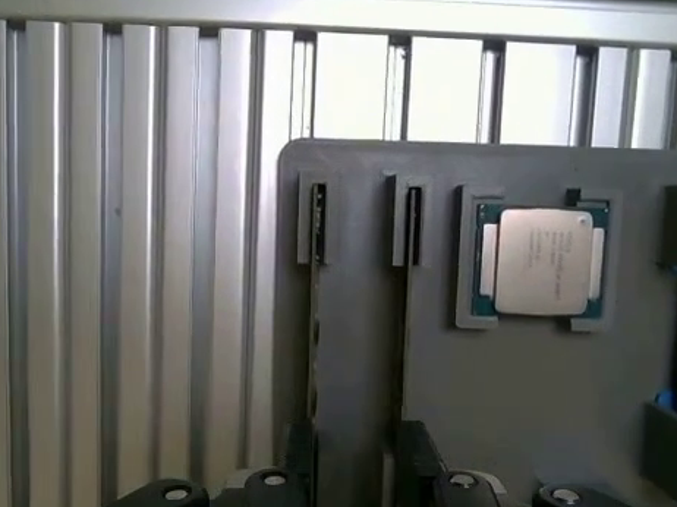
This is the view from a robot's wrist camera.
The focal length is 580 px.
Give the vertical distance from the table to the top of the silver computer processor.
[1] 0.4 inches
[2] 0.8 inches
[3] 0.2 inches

2

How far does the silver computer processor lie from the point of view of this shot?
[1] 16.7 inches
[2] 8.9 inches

2

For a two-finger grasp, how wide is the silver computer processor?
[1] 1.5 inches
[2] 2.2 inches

1

